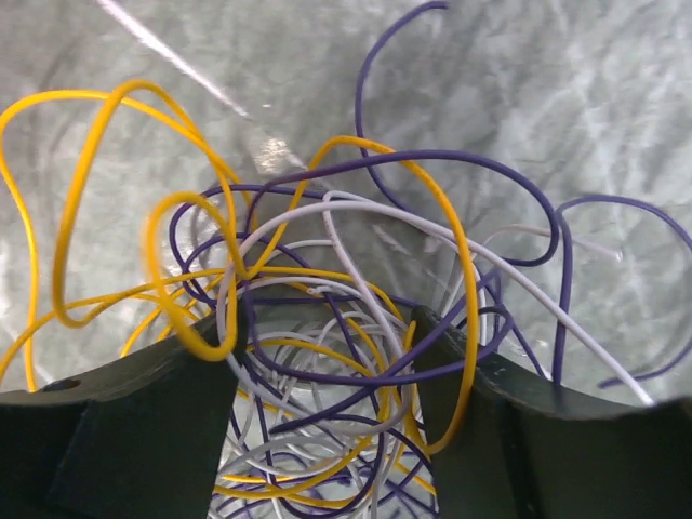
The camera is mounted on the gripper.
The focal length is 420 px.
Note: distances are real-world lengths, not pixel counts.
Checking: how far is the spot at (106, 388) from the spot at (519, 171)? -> About 134 millimeters.
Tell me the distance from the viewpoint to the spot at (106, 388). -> About 73 millimeters.
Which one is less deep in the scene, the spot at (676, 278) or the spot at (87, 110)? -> The spot at (87, 110).
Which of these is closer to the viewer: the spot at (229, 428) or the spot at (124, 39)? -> Should be the spot at (124, 39).
